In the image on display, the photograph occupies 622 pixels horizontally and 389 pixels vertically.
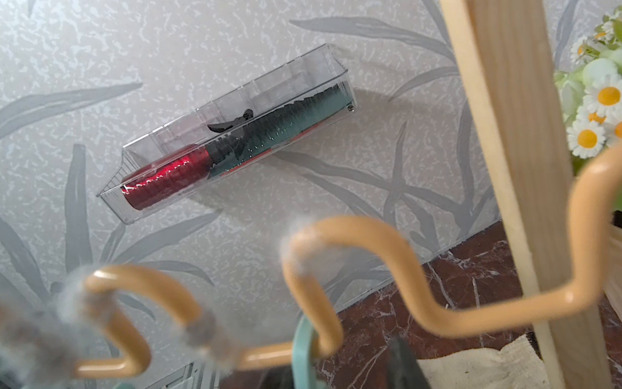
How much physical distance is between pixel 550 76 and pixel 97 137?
1.973ft

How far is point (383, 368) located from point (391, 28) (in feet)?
1.556

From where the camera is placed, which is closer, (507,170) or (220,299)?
(507,170)

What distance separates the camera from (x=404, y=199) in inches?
25.13

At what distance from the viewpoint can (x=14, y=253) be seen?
0.615m

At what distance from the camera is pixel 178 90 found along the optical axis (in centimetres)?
52.6

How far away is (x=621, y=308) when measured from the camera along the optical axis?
36.4 cm

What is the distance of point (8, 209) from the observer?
582 millimetres

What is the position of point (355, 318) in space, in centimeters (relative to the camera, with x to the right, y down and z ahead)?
(7.9, 19.4, 60.9)

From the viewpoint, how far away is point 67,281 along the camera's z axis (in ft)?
2.120

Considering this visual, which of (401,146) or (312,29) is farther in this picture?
(401,146)

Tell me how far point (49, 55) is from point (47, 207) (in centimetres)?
22.5

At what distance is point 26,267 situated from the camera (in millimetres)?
628

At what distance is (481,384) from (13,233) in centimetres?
71.7

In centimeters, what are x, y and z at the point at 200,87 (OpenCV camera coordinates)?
(-16.6, -15.4, 52.6)

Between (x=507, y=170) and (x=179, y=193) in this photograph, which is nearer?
(x=507, y=170)

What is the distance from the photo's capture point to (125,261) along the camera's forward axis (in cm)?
64.0
